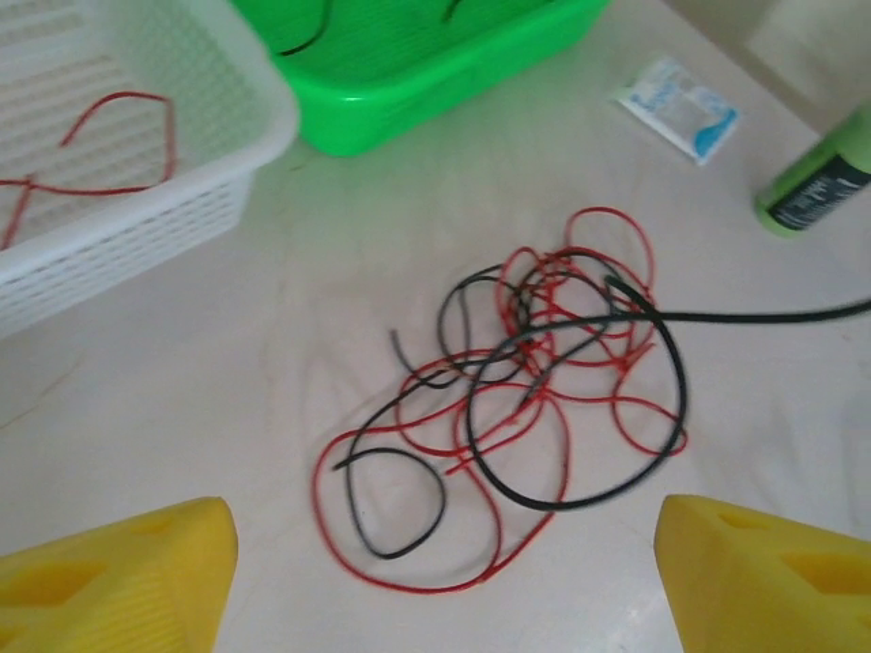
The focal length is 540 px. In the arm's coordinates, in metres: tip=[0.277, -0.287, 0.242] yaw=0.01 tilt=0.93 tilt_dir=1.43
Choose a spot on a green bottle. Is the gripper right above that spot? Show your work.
Green bottle: pixel (833, 170)
Where the gripper would land: (362, 569)
Gap right in the picture ≈ 0.325 m
Gap up in the picture ≈ 0.266 m
Picture right, in the arm's axes = (cos(yaw), sin(yaw)) = (cos(0.01), sin(0.01)) = (1.000, 0.010)
Picture up, in the arm's axes = (-sin(yaw), cos(yaw)) = (-0.010, 1.000)
Move = gap right × picture right + gap up × picture up = 0.325 × (1.000, 0.010) + 0.266 × (-0.010, 1.000) = (0.322, 0.269) m
Goal = tip + move = (0.277, -0.287) + (0.322, 0.269) = (0.599, -0.018) m
Length of the move = √(0.322² + 0.269²) = 0.420 m
Lined up (within 0.02 m)? 0.420 ≥ 0.02, so no
